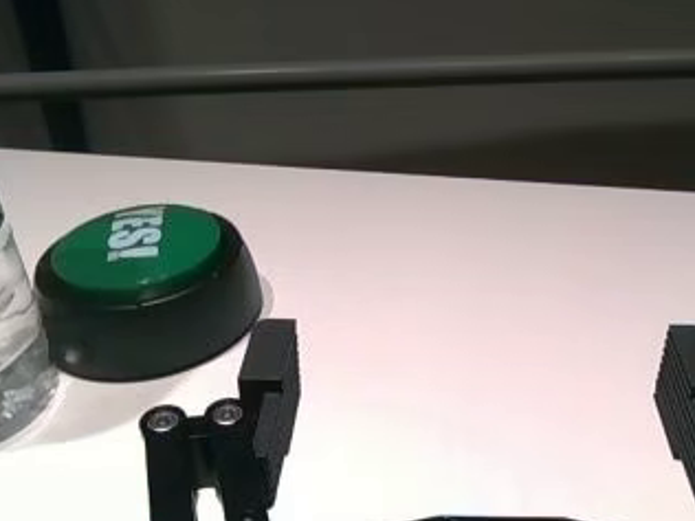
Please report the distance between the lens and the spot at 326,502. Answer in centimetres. 26.2
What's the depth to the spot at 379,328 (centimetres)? 33.5
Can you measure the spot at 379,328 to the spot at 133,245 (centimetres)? 9.7
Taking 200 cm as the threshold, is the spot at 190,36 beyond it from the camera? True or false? false
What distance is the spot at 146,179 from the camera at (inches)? 18.6
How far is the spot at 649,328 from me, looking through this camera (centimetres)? 31.8
